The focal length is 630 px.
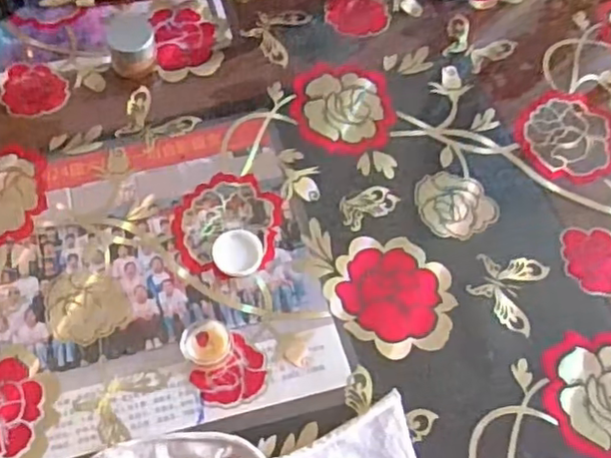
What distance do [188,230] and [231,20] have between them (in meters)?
0.182

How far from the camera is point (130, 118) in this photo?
1.471 ft

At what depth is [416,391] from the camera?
0.358m

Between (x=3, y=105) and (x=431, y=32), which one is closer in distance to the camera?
(x=3, y=105)

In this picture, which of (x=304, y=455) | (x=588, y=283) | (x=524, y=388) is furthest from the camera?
(x=588, y=283)

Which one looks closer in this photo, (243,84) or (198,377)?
(198,377)

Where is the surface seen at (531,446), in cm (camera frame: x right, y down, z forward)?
(12.6, 12.3, 35.2)

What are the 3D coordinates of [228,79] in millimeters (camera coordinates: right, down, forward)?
(-58, -106, 471)

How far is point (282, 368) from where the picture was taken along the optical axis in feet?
1.191

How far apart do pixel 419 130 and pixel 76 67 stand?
0.828 ft

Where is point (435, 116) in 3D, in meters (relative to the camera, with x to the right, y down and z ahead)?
(0.090, -0.077, 0.467)

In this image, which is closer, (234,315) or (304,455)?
(304,455)

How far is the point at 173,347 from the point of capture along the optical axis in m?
0.364

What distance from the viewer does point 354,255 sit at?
1.327 feet

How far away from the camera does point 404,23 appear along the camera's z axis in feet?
1.677

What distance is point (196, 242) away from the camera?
0.401 m

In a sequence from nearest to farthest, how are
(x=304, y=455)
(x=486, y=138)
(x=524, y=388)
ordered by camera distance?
(x=304, y=455), (x=524, y=388), (x=486, y=138)

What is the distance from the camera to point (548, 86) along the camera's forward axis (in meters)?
0.490

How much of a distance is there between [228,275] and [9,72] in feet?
0.757

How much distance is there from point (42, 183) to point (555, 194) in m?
0.341

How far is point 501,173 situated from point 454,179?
0.105 feet

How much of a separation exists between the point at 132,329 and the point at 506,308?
0.228m

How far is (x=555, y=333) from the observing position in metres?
0.388
